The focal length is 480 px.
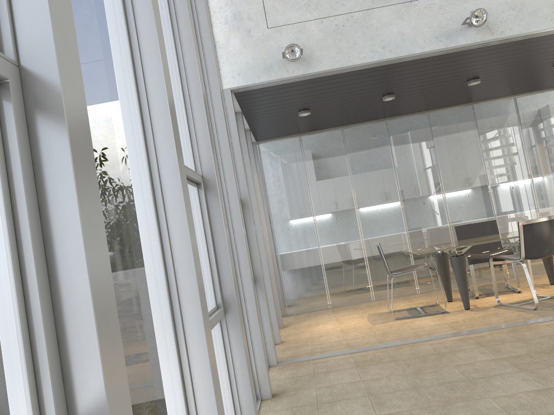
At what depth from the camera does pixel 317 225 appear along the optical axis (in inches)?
287

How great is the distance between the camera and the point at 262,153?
7438 mm

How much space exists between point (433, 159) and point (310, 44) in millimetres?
3459

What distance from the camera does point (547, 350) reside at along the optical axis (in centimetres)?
359

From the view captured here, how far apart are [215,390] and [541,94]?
24.0ft

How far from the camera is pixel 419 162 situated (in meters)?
7.30

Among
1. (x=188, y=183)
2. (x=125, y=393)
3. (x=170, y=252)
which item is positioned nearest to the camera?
(x=125, y=393)

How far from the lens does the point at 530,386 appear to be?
9.78 ft

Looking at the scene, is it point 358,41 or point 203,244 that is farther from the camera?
point 358,41

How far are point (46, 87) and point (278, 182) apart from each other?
21.1 ft

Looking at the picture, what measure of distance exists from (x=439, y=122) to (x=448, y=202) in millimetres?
1233

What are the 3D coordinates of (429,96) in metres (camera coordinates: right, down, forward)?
(2.05, -1.48, 6.42)

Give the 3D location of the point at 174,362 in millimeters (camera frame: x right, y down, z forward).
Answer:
(-376, 570, 1759)

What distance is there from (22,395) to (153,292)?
2.68 feet

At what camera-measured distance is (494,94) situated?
6.97 metres

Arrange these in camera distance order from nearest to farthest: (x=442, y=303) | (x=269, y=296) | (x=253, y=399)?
1. (x=253, y=399)
2. (x=269, y=296)
3. (x=442, y=303)

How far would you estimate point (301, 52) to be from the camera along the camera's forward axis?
4459mm

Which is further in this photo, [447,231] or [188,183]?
[447,231]

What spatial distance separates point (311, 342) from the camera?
5.20 m

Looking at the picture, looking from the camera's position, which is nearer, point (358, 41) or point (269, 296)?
point (358, 41)

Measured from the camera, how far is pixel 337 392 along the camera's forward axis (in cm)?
349

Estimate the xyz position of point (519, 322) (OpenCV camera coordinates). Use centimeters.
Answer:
(228, 108, 452)

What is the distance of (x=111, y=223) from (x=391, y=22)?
4053 mm
